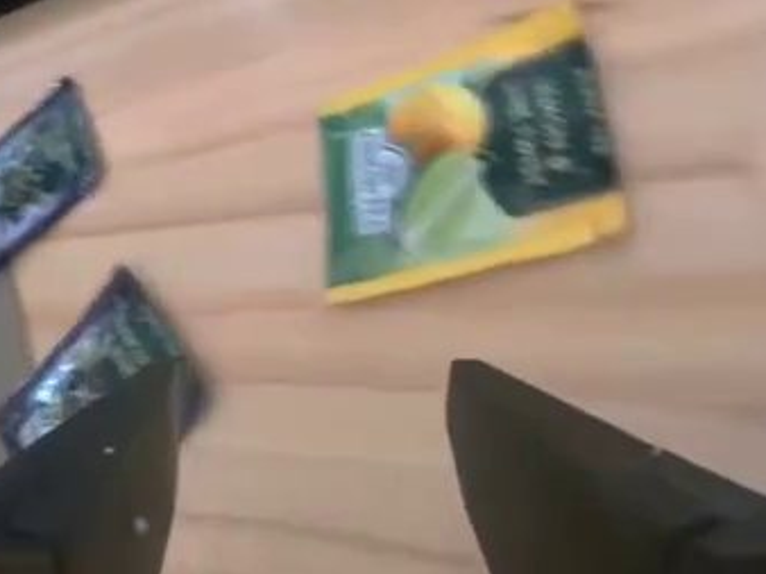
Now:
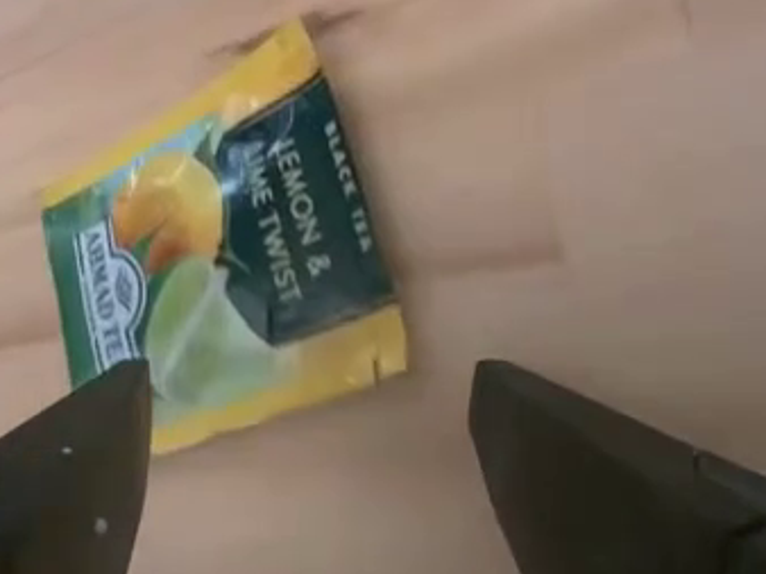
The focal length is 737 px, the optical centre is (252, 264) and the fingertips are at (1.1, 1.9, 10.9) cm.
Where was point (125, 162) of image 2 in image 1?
[402, 87]
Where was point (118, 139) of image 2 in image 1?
[396, 72]
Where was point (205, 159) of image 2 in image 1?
[473, 90]
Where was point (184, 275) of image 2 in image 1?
[446, 164]
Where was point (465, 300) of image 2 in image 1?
[675, 197]
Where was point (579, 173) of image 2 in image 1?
out of view
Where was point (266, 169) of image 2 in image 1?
[526, 97]
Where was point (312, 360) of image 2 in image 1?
[542, 228]
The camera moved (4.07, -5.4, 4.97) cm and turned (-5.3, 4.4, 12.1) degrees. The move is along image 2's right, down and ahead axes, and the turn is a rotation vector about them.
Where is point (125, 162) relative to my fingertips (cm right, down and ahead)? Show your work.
Match in image 1: (402, 87)
Lens distortion: small
Corrected for the turn = (402, 87) rotated by (5.3, -4.4, -12.1) degrees = (299, -7)
Disparity in x = 299 - 125 = 174 px
Pixels from centre = 299 - 252 = 47 px
Depth = (focal length * move right - pixels from centre * move ahead) / disparity = (737 * 4.07 - 47 * 4.97) / 174 = (2999.59 - 233.59) / 174 = 2766 / 174 = 15.9 cm
Right of the camera = (x - centre x) * depth / focal length = (125 - 252) * 15.9 / 737 = -2.7 cm
Down from the camera = (y - centre y) * depth / focal length = (162 - 264) * 15.9 / 737 = -2.2 cm
Offset = (right, down, depth) - fingertips = (-2.7, -2.2, 15.9) - (1.1, 1.9, 10.9) = (-3.8, -4.1, 5.0) cm
Between the fingers? no
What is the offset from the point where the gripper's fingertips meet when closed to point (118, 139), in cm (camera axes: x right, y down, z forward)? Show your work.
Match in image 1: (396, 72)
Lens distortion: small
Corrected for the turn = (396, 72) rotated by (5.3, -4.4, -12.1) degrees = (290, -21)
Disparity in x = 290 - 118 = 172 px
Pixels from centre = 290 - 252 = 38 px
Depth = (focal length * move right - pixels from centre * move ahead) / disparity = (737 * 4.07 - 38 * 4.97) / 172 = (2999.59 - 188.86) / 172 = 2810.73 / 172 = 16.3 cm
Right of the camera = (x - centre x) * depth / focal length = (118 - 252) * 16.3 / 737 = -3.0 cm
Down from the camera = (y - centre y) * depth / focal length = (139 - 264) * 16.3 / 737 = -2.8 cm
Offset = (right, down, depth) - fingertips = (-3.0, -2.8, 16.3) - (1.1, 1.9, 10.9) = (-4.1, -4.7, 5.4) cm
Between the fingers? no
